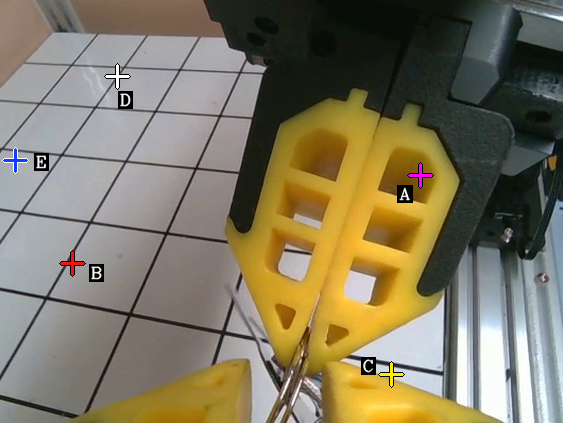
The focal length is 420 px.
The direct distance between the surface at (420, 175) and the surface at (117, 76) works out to 68.1 cm.
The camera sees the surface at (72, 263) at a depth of 46.1 cm.
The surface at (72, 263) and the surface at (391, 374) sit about 35.3 cm from each other.
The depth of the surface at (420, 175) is 9.4 cm.
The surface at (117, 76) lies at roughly 67.3 cm from the camera.
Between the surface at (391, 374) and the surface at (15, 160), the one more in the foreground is the surface at (391, 374).
